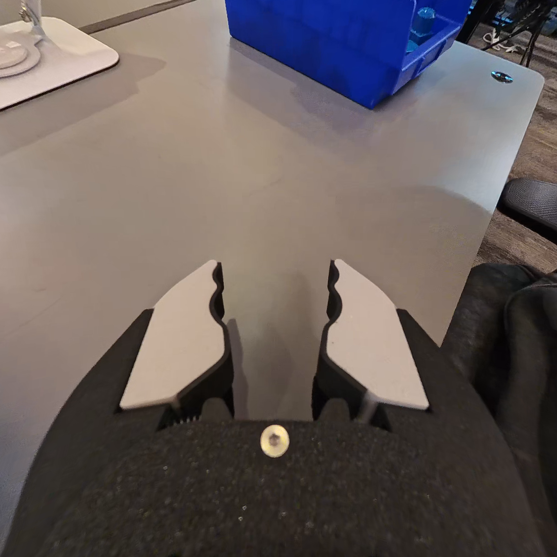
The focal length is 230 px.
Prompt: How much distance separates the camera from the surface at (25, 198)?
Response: It's roughly 20.7cm from the lens.

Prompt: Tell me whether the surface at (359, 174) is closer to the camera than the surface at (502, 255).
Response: Yes.

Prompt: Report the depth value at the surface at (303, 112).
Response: Approximately 29.9cm.

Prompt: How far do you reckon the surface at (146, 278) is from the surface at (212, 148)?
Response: Somewhere around 16.2cm.

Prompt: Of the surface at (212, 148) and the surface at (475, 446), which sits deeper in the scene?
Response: The surface at (212, 148) is further away.

